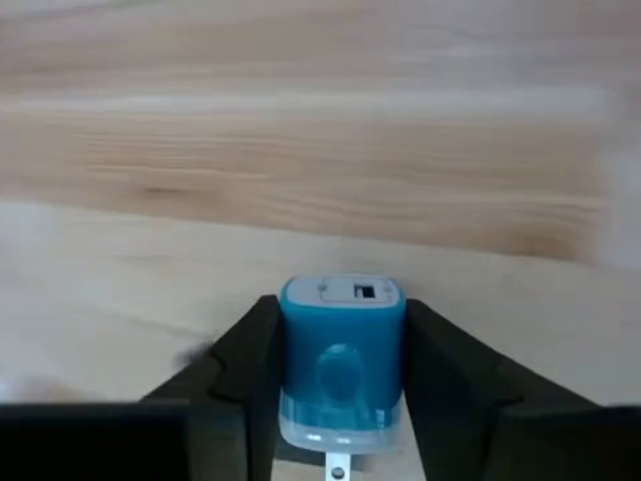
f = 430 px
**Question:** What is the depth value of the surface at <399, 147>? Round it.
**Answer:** It's about 12 cm away.

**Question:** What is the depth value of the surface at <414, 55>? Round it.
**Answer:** It's about 12 cm away.

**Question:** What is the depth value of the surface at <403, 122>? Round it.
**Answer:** It's about 12 cm away.

